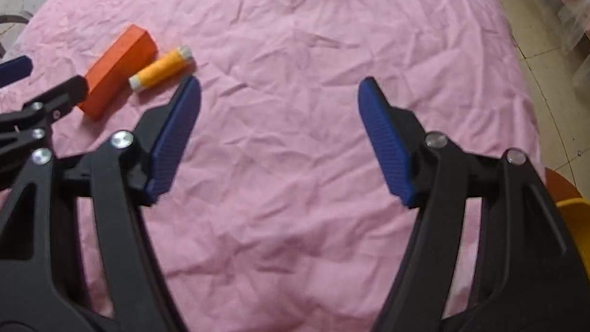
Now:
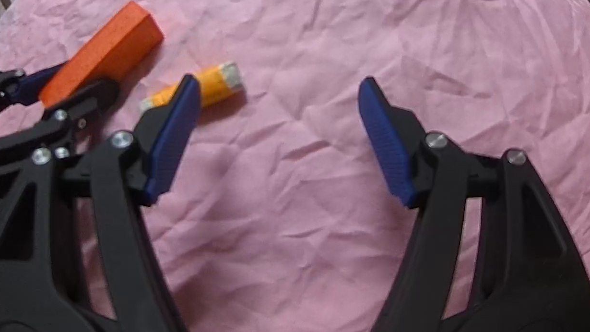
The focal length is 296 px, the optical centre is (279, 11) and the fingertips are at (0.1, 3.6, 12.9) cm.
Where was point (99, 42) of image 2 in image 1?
[112, 53]
